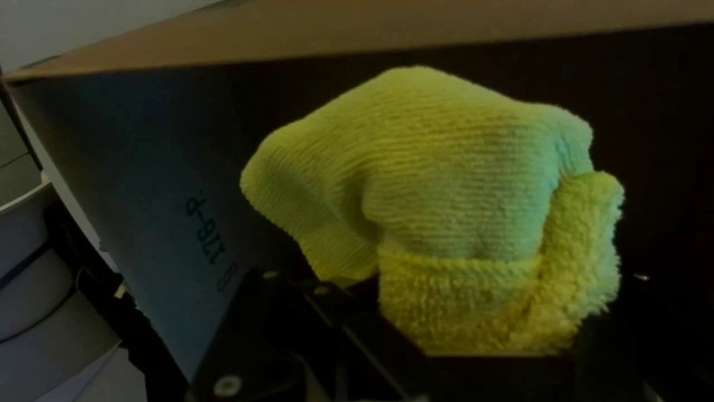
Estimate how far from the lens point (501, 309) is. Measure in millimetres. Just the number. -> 105
Depth estimate for point (206, 180), please. Measure in millimetres. Just the number. -> 372
Give the 3D distance separating point (501, 309) and point (433, 138). Measure in millimetres. Just the number. -> 47
Is point (423, 138) out past 60 mm from the camera? -> Yes.
